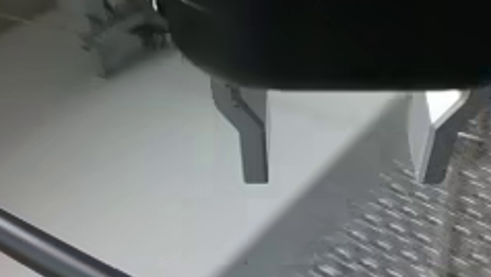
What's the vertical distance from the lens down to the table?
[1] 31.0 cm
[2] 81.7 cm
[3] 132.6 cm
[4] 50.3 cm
1
